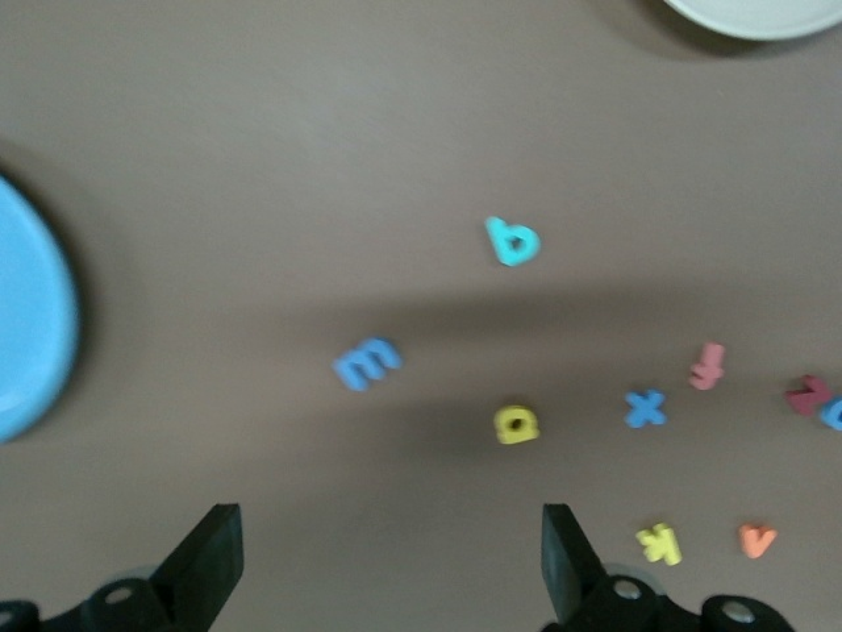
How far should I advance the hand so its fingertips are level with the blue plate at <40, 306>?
Roughly 15.1 cm.

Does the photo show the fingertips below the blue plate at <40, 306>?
Yes.

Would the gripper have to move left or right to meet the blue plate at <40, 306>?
Left.

